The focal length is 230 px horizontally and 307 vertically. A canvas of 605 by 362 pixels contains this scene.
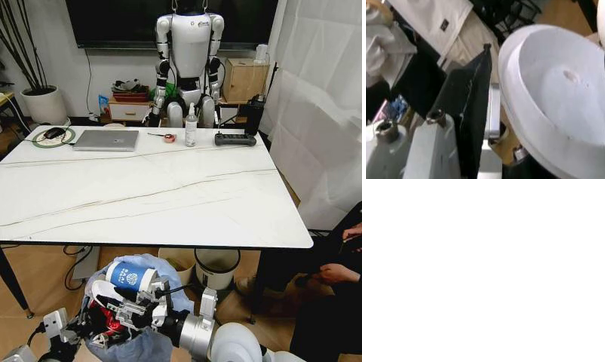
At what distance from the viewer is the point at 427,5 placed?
47.00 inches

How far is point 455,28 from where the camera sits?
3.986 ft

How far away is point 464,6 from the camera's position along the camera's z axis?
120.2cm

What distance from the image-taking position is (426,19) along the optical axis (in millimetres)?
1215

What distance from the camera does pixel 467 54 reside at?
4.201 ft
